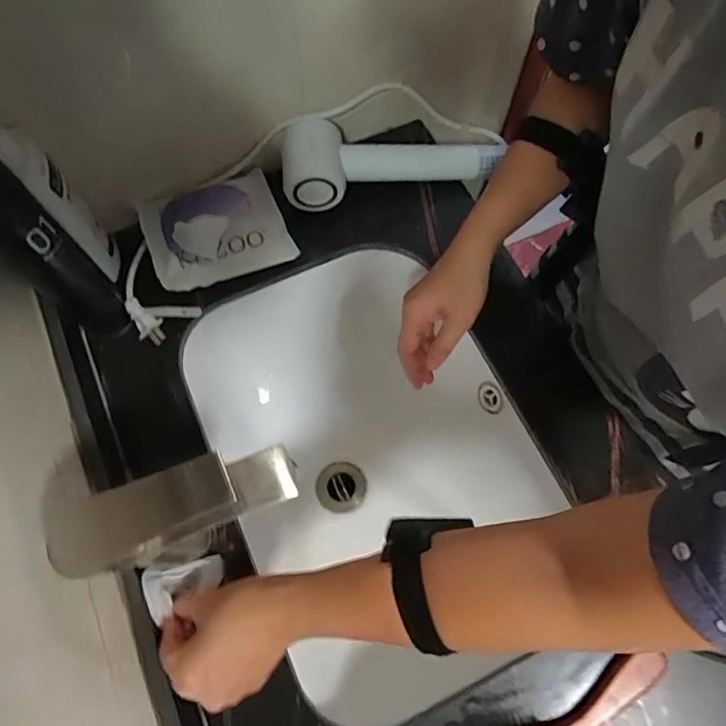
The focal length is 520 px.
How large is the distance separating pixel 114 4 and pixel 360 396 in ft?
1.489

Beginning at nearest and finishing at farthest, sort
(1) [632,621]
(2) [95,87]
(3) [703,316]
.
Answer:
(1) [632,621], (3) [703,316], (2) [95,87]

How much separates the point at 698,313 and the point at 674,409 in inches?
10.09

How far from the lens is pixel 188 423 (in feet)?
2.012

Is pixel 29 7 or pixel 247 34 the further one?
pixel 247 34

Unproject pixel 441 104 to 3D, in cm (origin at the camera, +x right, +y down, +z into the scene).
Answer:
(9.9, -32.7, 65.2)

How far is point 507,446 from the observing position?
639 mm

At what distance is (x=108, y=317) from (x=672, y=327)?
50.2cm

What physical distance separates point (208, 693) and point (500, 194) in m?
0.449

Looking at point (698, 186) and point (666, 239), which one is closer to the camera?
point (698, 186)

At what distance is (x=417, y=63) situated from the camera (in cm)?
58.5

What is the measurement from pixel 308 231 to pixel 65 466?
33.5 centimetres

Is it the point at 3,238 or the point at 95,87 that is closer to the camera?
the point at 3,238

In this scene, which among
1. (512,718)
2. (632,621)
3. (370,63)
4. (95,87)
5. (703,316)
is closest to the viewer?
(632,621)

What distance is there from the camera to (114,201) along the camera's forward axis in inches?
22.10

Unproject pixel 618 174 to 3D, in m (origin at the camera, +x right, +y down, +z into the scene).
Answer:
(0.179, -0.132, 0.364)

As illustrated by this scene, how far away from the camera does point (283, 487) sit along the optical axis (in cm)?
35.4

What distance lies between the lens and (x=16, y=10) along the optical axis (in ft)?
1.294

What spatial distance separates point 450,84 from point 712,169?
0.426 meters

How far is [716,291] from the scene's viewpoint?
29.5 cm

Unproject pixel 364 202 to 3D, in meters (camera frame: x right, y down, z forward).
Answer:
(0.001, -0.184, 0.589)

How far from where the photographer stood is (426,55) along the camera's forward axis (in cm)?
58.1

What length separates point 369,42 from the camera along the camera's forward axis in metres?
0.526
